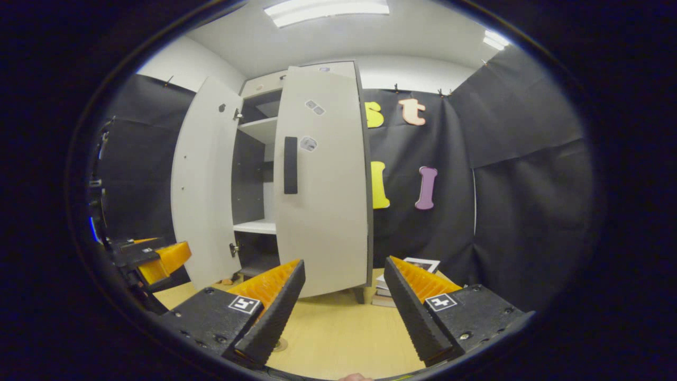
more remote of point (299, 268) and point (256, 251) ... Point (256, 251)
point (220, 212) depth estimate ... 475 millimeters
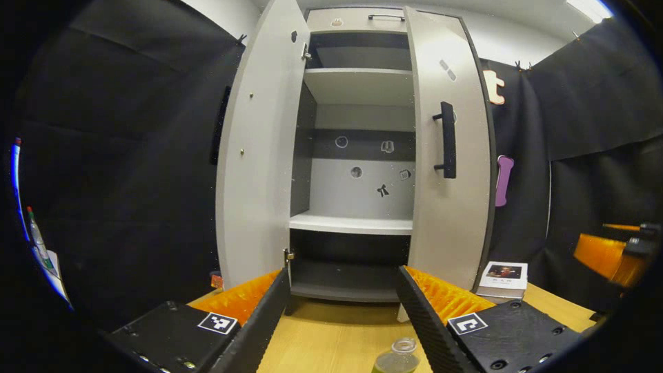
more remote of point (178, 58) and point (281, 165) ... Point (178, 58)
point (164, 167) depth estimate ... 699 millimeters
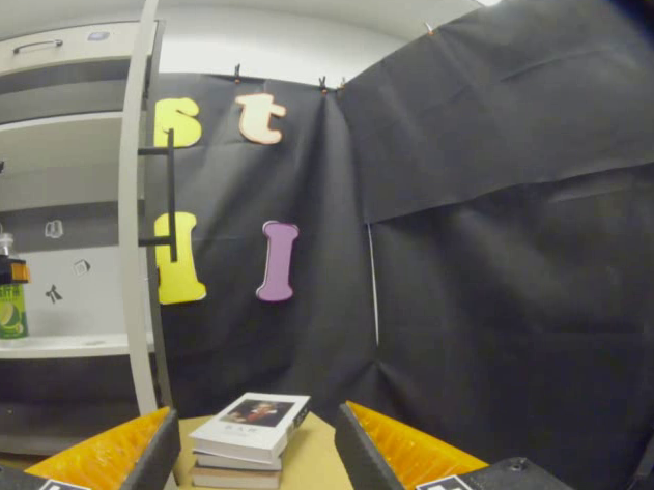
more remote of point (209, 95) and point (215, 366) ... Point (209, 95)
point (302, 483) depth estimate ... 516 millimeters
